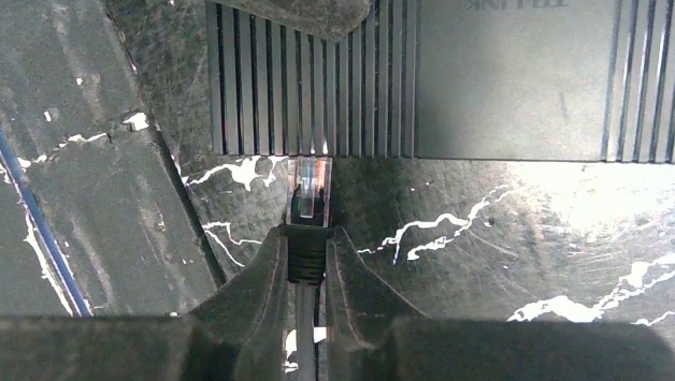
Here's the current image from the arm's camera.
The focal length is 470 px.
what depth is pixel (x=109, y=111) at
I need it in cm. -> 15.9cm.
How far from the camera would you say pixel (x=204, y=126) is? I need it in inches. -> 5.9in.
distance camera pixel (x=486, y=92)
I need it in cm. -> 10.5cm.
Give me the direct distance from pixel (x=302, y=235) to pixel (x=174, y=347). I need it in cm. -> 10.1cm.
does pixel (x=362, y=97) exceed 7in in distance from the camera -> Nope.
